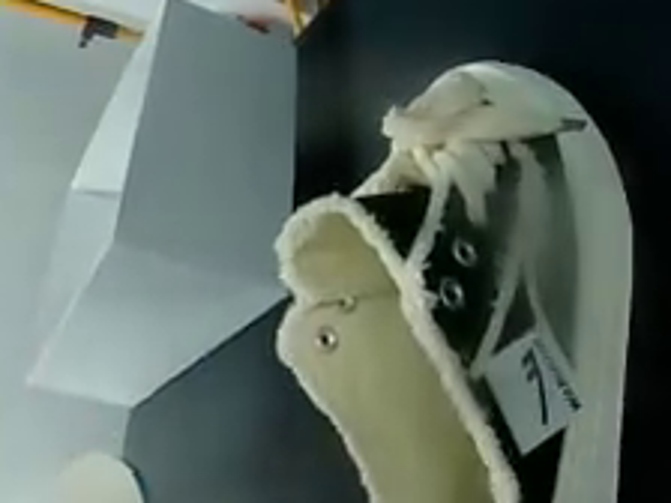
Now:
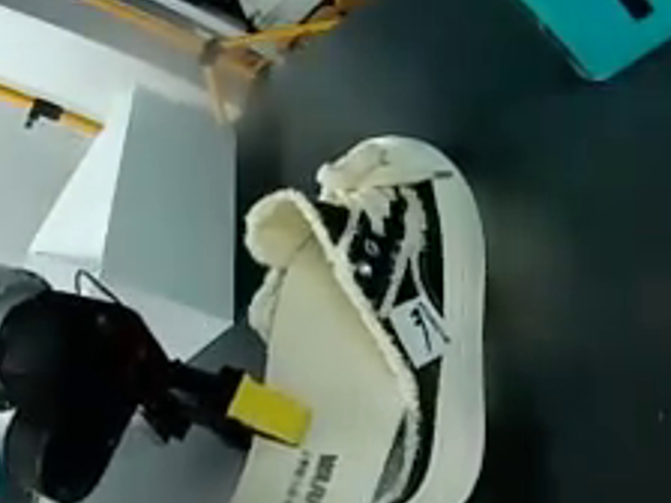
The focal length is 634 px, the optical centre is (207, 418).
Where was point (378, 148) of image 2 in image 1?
[475, 80]
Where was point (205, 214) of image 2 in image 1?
[261, 144]
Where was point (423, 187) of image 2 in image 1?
[544, 143]
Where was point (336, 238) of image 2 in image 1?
[407, 248]
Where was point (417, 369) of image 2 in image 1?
[524, 459]
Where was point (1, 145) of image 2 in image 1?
[49, 69]
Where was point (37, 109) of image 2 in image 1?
[91, 27]
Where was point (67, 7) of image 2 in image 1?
out of view
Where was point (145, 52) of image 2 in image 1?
out of view
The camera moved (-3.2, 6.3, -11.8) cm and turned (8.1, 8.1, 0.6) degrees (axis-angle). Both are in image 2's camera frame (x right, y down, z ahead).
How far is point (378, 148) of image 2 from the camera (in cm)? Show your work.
In image 1: (475, 80)
Lens distortion: too large to triangulate
Depth ≈ 36.4 cm
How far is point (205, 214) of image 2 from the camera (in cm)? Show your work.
In image 1: (261, 144)
Lens distortion: too large to triangulate
Depth ≈ 63.2 cm
